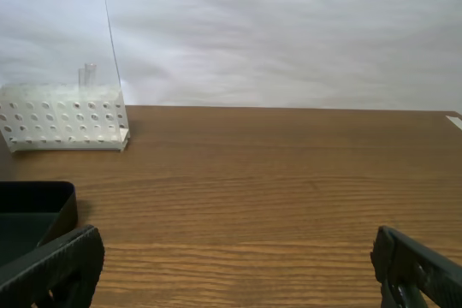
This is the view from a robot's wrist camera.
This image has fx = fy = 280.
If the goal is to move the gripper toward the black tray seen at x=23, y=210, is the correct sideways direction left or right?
left

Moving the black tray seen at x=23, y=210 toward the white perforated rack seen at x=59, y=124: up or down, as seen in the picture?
up

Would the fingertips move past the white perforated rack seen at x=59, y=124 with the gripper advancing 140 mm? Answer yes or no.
No

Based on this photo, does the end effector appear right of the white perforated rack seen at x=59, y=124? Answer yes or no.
Yes

